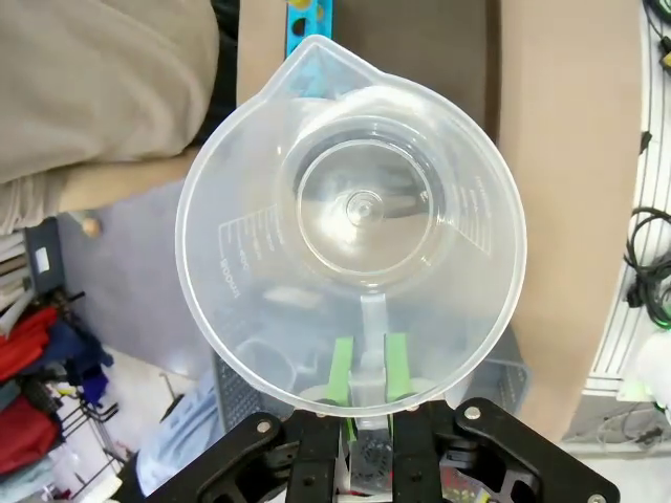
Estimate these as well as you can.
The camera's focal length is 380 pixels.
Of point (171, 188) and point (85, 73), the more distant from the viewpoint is point (171, 188).
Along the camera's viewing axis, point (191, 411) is 1.43 meters out.
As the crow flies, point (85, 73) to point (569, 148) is 0.65 meters.
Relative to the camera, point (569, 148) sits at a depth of 0.43 meters.
